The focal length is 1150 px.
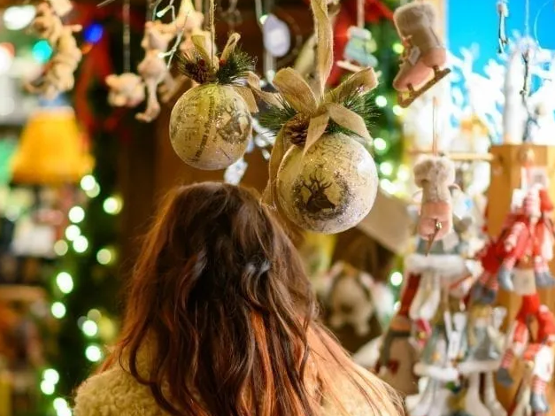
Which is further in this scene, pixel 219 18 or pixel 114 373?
pixel 219 18

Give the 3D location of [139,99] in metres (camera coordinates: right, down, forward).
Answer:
(-0.35, -0.27, 2.90)

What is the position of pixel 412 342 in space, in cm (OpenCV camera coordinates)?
(31, 31, 266)

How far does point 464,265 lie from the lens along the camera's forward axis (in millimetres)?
2602

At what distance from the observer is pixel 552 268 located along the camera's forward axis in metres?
2.59

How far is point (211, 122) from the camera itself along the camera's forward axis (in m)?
1.77

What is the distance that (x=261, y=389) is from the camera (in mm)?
1710

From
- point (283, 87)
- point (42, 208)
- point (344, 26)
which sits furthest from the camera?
point (42, 208)

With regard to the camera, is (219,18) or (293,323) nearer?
(293,323)

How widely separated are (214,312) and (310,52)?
1500mm

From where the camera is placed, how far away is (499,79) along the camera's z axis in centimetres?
291

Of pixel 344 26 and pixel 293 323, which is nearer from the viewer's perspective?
pixel 293 323

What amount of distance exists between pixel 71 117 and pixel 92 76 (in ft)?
3.79

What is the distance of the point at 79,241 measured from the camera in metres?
4.24

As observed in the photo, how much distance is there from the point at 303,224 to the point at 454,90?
1578 mm

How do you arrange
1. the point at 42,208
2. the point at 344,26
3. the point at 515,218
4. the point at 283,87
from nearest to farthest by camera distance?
the point at 283,87
the point at 515,218
the point at 344,26
the point at 42,208

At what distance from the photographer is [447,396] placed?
263cm

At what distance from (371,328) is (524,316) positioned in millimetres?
1076

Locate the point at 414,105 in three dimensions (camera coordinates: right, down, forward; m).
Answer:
(0.39, -0.29, 3.27)

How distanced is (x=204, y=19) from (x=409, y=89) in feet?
3.64

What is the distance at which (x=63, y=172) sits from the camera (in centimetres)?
513

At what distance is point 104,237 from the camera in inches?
166

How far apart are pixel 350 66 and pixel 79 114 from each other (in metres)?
2.00
